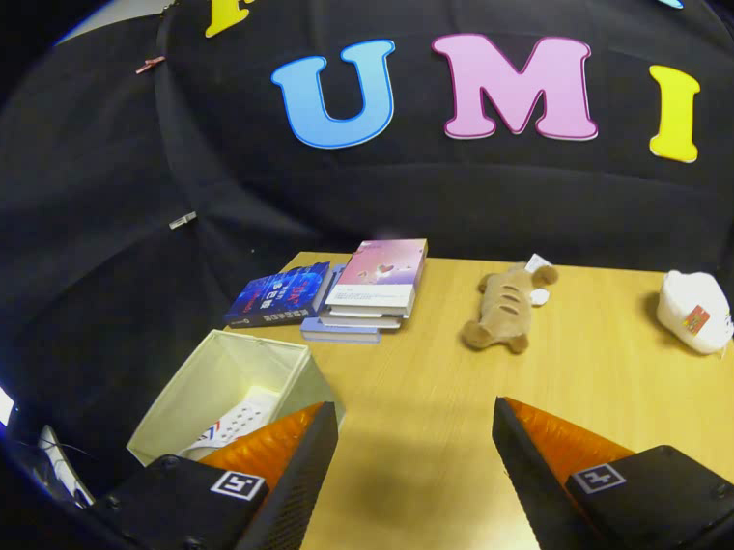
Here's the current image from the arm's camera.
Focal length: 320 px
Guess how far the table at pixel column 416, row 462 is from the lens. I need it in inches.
~14.1 in

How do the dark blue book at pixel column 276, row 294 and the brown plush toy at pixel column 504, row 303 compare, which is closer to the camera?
the brown plush toy

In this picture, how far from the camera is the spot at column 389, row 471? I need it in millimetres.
~357 mm

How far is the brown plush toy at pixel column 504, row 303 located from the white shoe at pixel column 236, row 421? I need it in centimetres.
~51.8 cm

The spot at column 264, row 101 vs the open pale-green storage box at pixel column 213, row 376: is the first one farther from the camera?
yep

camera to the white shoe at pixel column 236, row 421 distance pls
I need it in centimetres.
~43.9 cm

